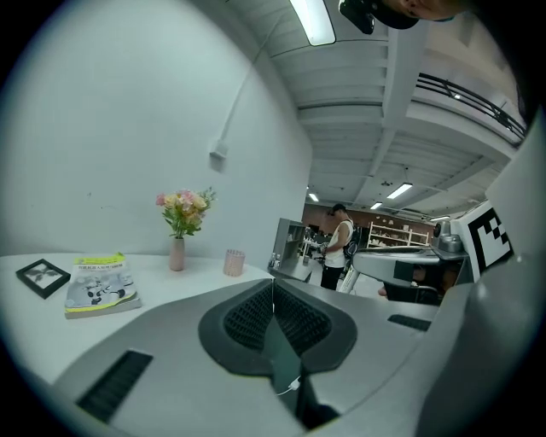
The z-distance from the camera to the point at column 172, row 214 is 0.33 metres.
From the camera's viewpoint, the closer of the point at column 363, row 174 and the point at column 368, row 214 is the point at column 363, row 174.
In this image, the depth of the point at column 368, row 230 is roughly 4.48 metres.
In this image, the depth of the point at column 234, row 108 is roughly 0.67 metres.
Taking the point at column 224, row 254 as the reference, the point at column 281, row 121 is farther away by 0.32 metres.
